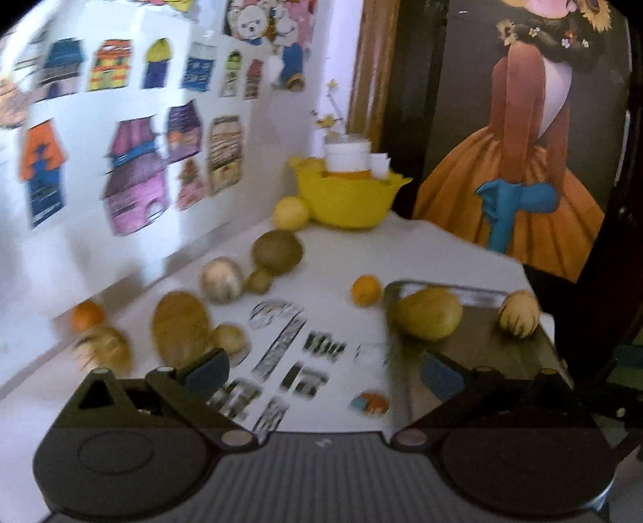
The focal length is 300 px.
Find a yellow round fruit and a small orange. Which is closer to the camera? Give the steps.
Yellow round fruit: pixel (290, 213), depth: about 47.0 cm
Small orange: pixel (366, 290), depth: about 32.8 cm
Comparison: 32.8 < 47.0
Answer: small orange
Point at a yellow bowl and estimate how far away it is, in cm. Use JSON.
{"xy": [350, 201], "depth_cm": 47.1}
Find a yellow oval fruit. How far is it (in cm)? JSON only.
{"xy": [428, 314], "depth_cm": 27.4}
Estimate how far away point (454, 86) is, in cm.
62.1
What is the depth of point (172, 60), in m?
0.209
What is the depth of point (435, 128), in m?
0.698
